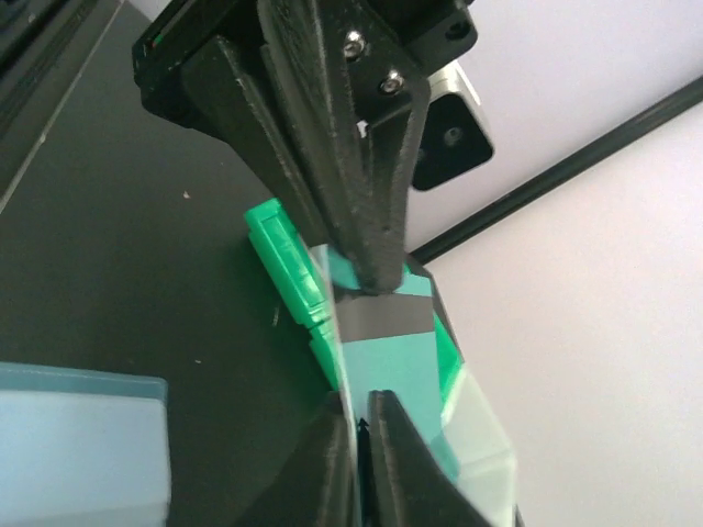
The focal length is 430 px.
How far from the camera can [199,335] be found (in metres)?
0.304

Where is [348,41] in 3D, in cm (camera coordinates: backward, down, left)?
(-11.1, -5.8, 0.0)

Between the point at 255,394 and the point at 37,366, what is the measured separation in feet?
0.490

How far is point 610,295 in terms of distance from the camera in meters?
0.679

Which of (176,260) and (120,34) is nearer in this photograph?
(176,260)

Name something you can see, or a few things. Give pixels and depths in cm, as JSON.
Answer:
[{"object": "card", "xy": [395, 368], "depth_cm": 11.5}, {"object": "green tray", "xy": [283, 265], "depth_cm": 38.2}]

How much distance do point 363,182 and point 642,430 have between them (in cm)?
66.2

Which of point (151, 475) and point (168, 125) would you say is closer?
point (151, 475)

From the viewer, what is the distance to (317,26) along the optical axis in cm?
10.0

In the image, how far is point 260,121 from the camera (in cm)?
11.2

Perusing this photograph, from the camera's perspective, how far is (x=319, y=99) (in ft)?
0.337

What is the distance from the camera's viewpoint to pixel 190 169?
0.402m

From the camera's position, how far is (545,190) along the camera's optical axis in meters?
0.829

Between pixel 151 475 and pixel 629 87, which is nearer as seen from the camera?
pixel 151 475

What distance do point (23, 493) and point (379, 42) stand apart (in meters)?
0.215

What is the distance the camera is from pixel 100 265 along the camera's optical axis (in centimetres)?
26.8

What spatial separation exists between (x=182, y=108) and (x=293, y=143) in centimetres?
4.8

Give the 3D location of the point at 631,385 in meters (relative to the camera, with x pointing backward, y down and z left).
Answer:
(-0.608, 0.173, -0.406)
